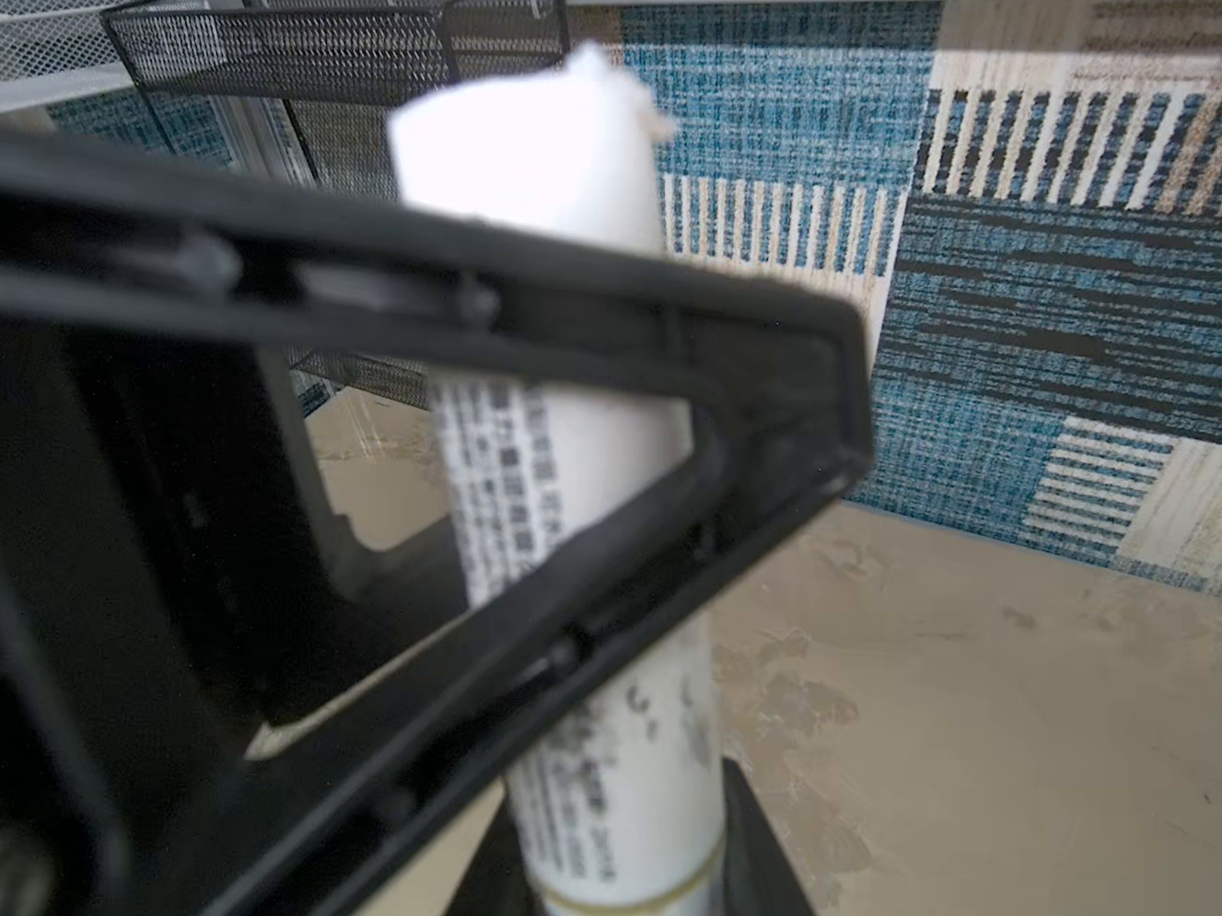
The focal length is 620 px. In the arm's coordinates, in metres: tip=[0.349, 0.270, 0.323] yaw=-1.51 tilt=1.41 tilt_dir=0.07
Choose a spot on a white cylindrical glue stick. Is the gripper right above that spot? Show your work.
White cylindrical glue stick: at (528, 152)
Where the gripper would land: (618, 805)
Error right in the image ≈ 0.000 m
Error up in the image ≈ 0.003 m
Image right, in the arm's axes = (cos(yaw), sin(yaw)) = (cos(-1.51), sin(-1.51)) = (0.061, -0.998)
Image up, in the arm's axes = (-sin(yaw), cos(yaw)) = (0.998, 0.061)
Move = error right × image right + error up × image up = 0.000 × (0.061, -0.998) + 0.003 × (0.998, 0.061) = (0.003, 0.000) m
Goal = tip + move = (0.349, 0.270) + (0.003, 0.000) = (0.352, 0.270) m
Length of the move = √(0.003² + 0.000²) = 0.003 m
Lined up (within 0.02 m)? 0.003 < 0.02, so yes
